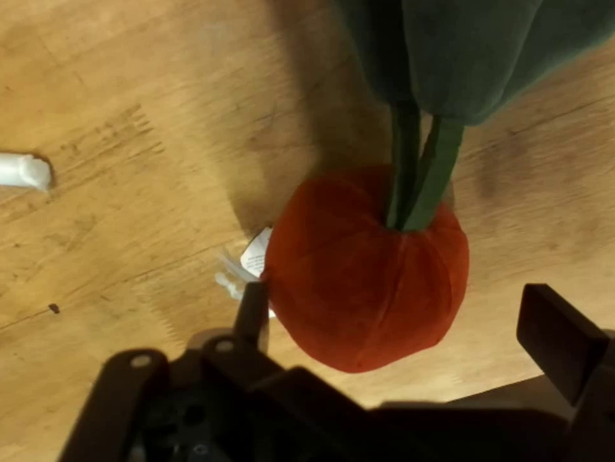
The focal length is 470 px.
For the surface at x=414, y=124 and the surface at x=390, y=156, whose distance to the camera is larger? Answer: The surface at x=390, y=156
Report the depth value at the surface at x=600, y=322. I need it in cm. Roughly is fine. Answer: Roughly 25cm
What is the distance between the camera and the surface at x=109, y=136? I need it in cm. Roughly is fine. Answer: Roughly 20cm
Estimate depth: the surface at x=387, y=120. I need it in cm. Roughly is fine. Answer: Roughly 20cm
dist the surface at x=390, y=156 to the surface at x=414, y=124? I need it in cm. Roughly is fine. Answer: Roughly 5cm
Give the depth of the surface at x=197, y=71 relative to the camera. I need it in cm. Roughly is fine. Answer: Roughly 19cm
